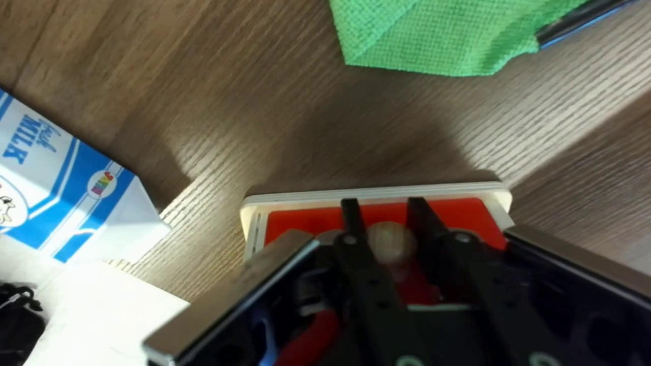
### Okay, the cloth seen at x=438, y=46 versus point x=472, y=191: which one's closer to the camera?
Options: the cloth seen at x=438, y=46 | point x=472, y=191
the cloth seen at x=438, y=46

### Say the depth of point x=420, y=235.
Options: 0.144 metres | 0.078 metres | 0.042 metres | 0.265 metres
0.144 metres

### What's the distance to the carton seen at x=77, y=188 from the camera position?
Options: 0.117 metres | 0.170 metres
0.170 metres

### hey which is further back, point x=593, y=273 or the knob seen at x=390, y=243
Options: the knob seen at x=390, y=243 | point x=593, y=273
the knob seen at x=390, y=243

